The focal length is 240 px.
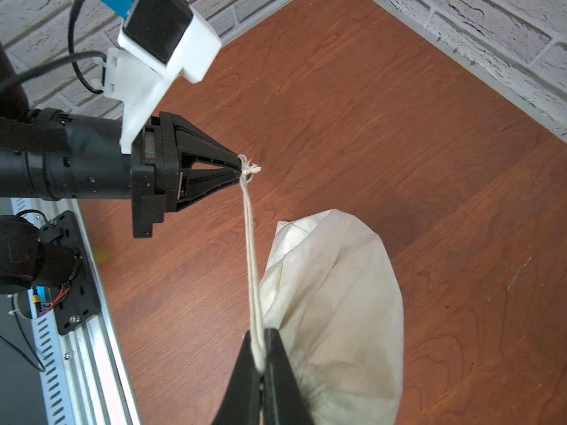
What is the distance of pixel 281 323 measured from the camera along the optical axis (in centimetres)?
10.4

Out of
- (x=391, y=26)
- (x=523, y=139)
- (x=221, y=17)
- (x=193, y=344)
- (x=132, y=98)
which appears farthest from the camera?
(x=221, y=17)

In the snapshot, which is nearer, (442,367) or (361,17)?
(442,367)

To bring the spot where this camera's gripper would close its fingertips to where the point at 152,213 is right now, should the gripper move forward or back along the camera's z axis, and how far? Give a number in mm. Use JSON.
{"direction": "forward", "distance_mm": 67}

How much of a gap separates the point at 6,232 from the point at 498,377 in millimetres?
628

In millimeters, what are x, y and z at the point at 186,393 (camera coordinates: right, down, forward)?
(-135, 233, 322)

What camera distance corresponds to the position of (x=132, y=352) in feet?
1.125

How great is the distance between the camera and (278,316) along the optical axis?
0.101 m

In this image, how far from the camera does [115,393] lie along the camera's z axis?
1.077ft

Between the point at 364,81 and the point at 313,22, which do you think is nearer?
the point at 364,81

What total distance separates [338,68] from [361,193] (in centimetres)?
23.8

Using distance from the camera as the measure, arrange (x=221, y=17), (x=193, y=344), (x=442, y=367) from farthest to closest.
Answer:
1. (x=221, y=17)
2. (x=193, y=344)
3. (x=442, y=367)

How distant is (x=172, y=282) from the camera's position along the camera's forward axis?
14.48 inches

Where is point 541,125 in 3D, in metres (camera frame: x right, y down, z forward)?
(0.382, -0.121, 0.388)

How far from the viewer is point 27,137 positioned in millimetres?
125

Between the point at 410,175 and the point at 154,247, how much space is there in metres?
0.426

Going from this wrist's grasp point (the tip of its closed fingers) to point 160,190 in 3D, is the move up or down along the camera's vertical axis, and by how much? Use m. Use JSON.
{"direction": "up", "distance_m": 0.064}

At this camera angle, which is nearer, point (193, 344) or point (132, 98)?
point (132, 98)

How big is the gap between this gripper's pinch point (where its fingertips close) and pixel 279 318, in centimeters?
1.1

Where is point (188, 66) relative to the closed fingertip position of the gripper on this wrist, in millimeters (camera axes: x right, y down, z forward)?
(-49, -129, 40)

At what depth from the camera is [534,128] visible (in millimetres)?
387

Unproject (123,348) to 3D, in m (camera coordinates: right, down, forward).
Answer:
(-0.244, 0.193, 0.346)

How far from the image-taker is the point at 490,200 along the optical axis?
36.2cm

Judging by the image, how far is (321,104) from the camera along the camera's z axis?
43.6 centimetres

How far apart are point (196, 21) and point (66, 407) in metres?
0.495

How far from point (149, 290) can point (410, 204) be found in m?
0.422

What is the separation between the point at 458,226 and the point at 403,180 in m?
0.092
